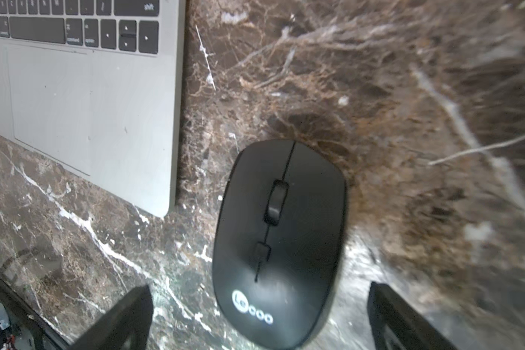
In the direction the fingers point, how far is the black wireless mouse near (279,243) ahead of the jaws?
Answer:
Approximately 1.5 cm.
